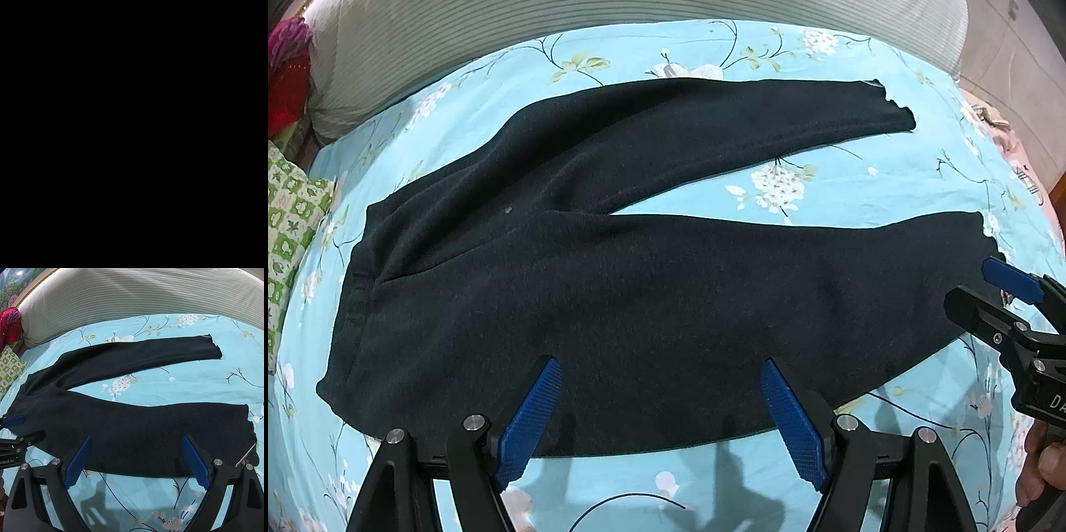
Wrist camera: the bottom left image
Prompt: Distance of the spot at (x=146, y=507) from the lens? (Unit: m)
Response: 0.12 meters.

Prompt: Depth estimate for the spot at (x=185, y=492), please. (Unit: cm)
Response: 12 centimeters.

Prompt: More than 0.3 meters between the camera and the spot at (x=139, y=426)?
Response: Nope.

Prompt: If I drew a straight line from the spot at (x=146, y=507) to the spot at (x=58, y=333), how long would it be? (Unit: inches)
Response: 28 inches.

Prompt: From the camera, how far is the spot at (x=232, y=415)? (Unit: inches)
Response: 6 inches.

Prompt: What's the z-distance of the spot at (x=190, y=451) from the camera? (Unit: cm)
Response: 9 centimeters.

